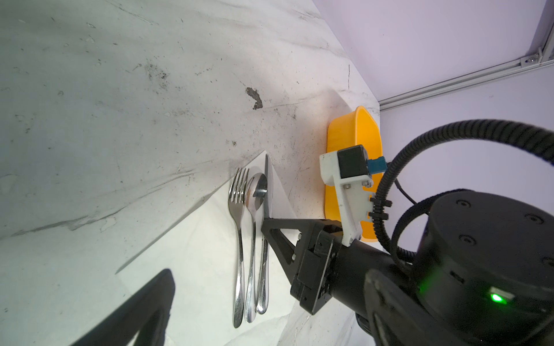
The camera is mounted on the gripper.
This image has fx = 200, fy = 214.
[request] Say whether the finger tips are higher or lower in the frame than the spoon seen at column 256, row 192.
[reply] lower
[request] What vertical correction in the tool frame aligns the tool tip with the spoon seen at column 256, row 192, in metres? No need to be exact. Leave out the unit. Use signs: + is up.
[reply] -0.05
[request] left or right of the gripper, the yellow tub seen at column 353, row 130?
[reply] right
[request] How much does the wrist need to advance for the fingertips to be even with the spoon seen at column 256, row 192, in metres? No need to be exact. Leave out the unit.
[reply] 0.15
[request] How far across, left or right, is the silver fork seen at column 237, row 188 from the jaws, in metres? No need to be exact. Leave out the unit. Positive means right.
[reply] -0.04
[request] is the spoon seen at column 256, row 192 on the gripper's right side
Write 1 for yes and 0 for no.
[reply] 0
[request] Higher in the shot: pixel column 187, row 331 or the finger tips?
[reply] the finger tips
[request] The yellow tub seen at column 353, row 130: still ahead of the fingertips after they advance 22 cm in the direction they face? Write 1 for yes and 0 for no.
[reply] 1
